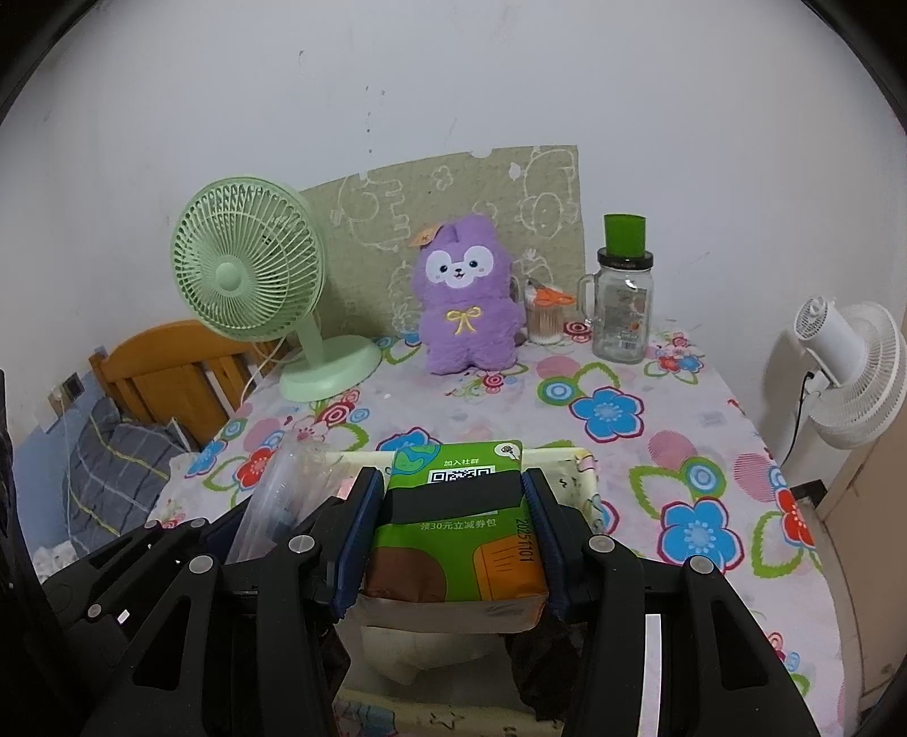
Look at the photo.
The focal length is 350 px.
Measured across, the purple plush toy comes to 12 centimeters.
Measured point to point, the green desk fan at pixel [247, 251] and the purple plush toy at pixel [470, 321] are 28 centimeters apart.
Depth comparison of the purple plush toy and the green desk fan: the farther is the purple plush toy.
